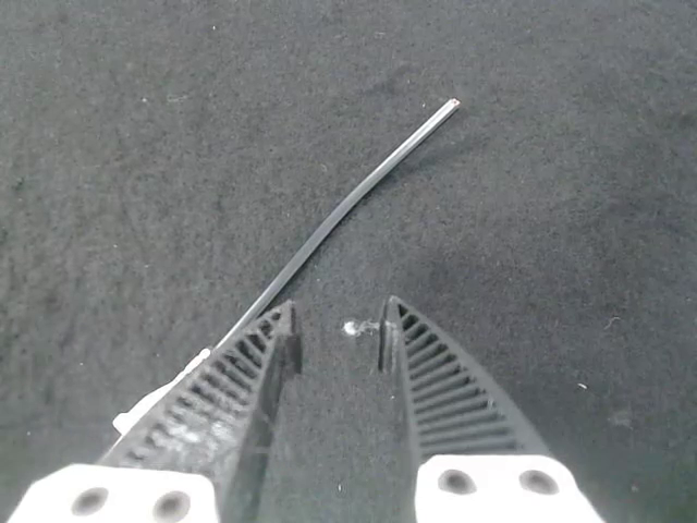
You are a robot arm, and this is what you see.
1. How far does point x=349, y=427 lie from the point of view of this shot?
16.7 cm
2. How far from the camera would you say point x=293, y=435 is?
17.0 cm
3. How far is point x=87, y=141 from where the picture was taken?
22.3 cm
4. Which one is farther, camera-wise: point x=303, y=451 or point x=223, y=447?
Point x=303, y=451
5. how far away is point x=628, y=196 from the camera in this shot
17.6 cm
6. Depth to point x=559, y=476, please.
7.7 cm
